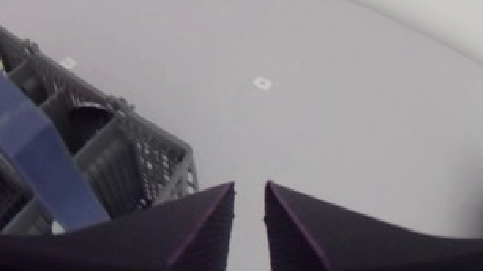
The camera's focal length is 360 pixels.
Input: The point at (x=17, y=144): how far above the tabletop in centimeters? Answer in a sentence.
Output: Its height is 21 centimeters.
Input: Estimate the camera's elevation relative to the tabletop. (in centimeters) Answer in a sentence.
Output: The camera is at 28 centimeters.
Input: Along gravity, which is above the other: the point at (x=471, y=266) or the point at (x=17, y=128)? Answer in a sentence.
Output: The point at (x=471, y=266) is higher.
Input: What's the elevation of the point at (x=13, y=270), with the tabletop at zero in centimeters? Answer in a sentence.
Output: Its height is 24 centimeters.
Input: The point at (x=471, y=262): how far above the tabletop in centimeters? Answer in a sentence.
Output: It's 25 centimeters up.
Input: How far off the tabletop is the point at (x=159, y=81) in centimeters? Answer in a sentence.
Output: Its height is 0 centimeters.
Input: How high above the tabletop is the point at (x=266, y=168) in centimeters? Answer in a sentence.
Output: Its height is 0 centimeters.
